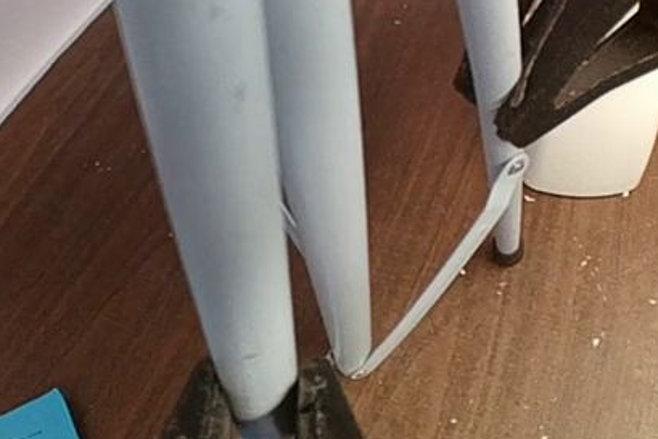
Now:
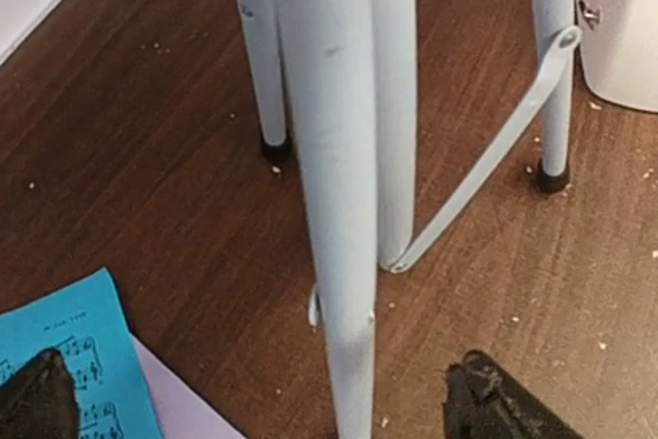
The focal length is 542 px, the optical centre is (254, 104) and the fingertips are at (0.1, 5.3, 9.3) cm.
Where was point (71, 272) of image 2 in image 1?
[26, 391]
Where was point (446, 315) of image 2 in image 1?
[384, 421]
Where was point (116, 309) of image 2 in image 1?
[69, 427]
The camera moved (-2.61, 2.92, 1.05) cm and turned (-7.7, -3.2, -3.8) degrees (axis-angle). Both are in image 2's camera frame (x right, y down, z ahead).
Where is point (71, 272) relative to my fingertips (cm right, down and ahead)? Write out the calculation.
Same point in image 1: (26, 391)
Lens distortion: too large to triangulate
Depth by eye ≈ 31.7 cm
Right of the camera ≈ -11.5 cm
Down from the camera ≈ 10.6 cm
From the fingertips = (right, down, depth) − fingertips = (-11.5, 10.6, 31.7) − (0.1, 5.3, 9.3) = (-11.6, 5.3, 22.4) cm
Between the fingers? no
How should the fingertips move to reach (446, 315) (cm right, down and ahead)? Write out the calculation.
Same point in image 1: (384, 421)
Lens distortion: too large to triangulate
Depth by eye ≈ 25.1 cm
Right of the camera ≈ 9.8 cm
Down from the camera ≈ 10.8 cm
From the fingertips = (right, down, depth) − fingertips = (9.8, 10.8, 25.1) − (0.1, 5.3, 9.3) = (9.7, 5.5, 15.8) cm
Between the fingers? no
